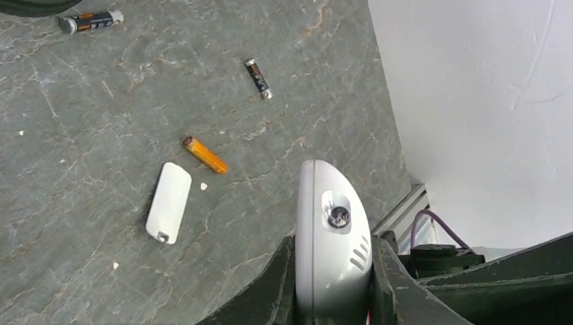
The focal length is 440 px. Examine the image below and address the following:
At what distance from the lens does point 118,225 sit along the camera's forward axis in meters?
0.305

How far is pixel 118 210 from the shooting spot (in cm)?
30.7

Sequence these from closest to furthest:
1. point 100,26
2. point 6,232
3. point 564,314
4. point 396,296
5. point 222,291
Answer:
point 396,296
point 564,314
point 6,232
point 100,26
point 222,291

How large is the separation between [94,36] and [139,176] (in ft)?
0.322

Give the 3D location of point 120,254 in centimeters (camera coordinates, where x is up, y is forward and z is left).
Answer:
(-6.2, 30.3, 10.9)

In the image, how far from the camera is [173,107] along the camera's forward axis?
1.184ft

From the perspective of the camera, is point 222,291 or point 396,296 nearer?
point 396,296

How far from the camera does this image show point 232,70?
425mm

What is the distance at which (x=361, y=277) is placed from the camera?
0.105 m

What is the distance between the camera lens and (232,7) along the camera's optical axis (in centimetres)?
44.1

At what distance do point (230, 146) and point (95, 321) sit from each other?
7.15 inches

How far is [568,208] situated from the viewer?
2.251 feet

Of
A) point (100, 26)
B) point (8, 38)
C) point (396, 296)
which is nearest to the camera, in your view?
point (396, 296)

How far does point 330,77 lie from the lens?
579mm

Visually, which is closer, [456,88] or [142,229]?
[142,229]

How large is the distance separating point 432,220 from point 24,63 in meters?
0.714

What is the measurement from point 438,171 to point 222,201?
1.733 ft

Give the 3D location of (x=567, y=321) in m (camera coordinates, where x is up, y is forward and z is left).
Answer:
(-0.070, 0.173, -0.123)

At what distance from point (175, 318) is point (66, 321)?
0.079m

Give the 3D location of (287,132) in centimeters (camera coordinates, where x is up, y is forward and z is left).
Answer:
(3.2, 48.1, -0.3)

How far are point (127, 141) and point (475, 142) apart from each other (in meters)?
0.613

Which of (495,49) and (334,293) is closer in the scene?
(334,293)

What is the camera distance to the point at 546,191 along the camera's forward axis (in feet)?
2.292
